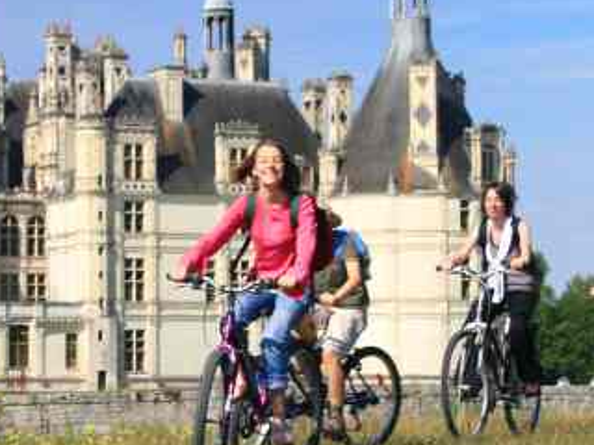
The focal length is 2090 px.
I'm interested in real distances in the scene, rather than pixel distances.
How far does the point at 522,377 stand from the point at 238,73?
56303mm

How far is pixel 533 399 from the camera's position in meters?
15.3

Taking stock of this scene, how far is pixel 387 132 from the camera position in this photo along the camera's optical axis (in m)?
61.4

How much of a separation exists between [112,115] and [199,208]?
3919 mm

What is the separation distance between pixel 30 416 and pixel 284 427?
108 feet

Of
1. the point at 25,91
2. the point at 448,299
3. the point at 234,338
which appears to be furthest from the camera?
the point at 25,91

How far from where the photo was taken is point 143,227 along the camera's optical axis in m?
62.5

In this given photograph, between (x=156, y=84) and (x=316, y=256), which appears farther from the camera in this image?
(x=156, y=84)

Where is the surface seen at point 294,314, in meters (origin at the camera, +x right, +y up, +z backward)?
(-0.01, -0.49, -11.08)

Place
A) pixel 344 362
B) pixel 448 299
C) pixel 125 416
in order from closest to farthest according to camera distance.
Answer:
pixel 344 362 < pixel 125 416 < pixel 448 299

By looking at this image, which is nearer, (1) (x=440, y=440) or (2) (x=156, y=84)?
(1) (x=440, y=440)

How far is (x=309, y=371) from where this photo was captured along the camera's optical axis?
37.5ft

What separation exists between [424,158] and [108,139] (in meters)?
9.32

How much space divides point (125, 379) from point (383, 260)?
8.44 m

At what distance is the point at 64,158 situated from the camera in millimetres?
65431

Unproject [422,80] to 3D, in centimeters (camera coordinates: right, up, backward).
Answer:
(361, 411, -6103)

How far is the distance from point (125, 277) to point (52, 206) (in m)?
4.22

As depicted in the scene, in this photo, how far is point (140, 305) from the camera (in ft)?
205

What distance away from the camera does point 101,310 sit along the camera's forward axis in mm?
61848

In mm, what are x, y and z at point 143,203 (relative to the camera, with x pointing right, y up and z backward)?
(-4572, 584, -62438)

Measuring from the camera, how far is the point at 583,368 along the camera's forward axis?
80.5 m

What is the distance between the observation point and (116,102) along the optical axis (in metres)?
62.6
